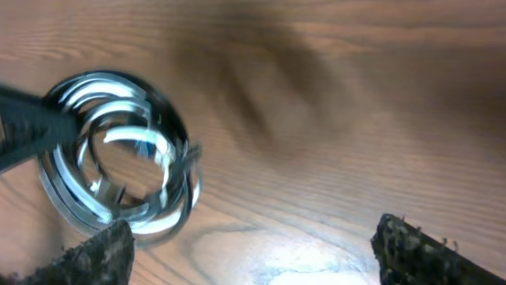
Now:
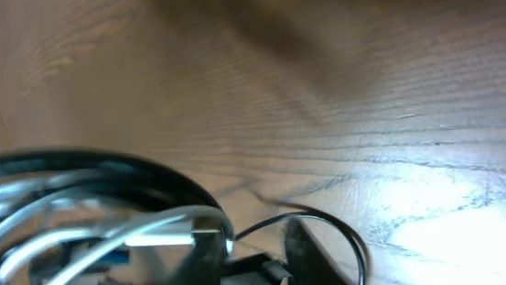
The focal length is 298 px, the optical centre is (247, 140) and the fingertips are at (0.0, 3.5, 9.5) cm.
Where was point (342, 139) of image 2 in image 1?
[266, 199]
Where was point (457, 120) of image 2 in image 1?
[335, 211]
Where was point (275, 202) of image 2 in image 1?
[201, 231]
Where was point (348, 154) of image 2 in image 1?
[265, 211]
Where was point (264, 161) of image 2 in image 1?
[207, 197]
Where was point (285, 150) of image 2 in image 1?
[224, 194]
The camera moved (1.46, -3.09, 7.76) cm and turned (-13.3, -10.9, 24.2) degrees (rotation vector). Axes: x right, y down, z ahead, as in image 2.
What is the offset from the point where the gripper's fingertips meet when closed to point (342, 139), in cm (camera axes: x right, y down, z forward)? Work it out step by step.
Match in image 1: (266, 199)
Lens distortion: small
With the camera's turn undone = (266, 199) rotated by (13.3, 10.9, -24.2) degrees = (331, 106)
Parallax in y = 106 - 139 = -33 px
Pixels from centre = 106 - 140 = -34 px
Depth = (focal length * move down - pixels from centre * move ahead) / parallax = (298 * (-3.09) - (-34) * 7.76) / (-33) = (-920.82 - (-263.84)) / (-33) = -656.98 / (-33) = 19.9 cm
Right of the camera = (x - centre x) * depth / focal length = (342 - 247) * 19.9 / 298 = 6.3 cm
Down from the camera = (y - centre y) * depth / focal length = (139 - 140) * 19.9 / 298 = -0.1 cm
Offset = (right, down, depth) - fingertips = (6.3, -0.1, 19.9) - (0.0, 3.5, 9.5) = (6.3, -3.6, 10.4) cm
Is that point where the fingertips would close? no
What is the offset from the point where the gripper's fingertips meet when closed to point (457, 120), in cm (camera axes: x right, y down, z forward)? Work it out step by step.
Match in image 1: (335, 211)
Lens distortion: small
With the camera's turn undone = (335, 211) rotated by (13.3, 10.9, -24.2) degrees = (407, 88)
Parallax in x = 407 - 457 = -50 px
Pixels from centre = 407 - 247 = 160 px
Depth = (focal length * move right - pixels from centre * move ahead) / parallax = (298 * 1.46 - 160 * 7.76) / (-50) = (435.08 - 1241.6) / (-50) = -806.52 / (-50) = 16.1 cm
Right of the camera ≈ 11.5 cm
Down from the camera ≈ -1.1 cm
Offset = (right, down, depth) - fingertips = (11.5, -1.1, 16.1) - (0.0, 3.5, 9.5) = (11.5, -4.6, 6.6) cm
Is that point where the fingertips would close? no
